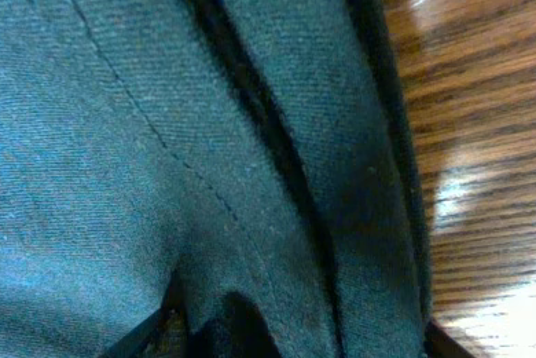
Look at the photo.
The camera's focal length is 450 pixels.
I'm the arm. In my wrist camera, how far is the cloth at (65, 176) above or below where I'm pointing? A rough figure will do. up: 3 centimetres
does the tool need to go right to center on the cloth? no
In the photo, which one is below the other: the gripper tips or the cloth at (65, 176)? the gripper tips
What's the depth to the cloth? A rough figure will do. approx. 9 centimetres
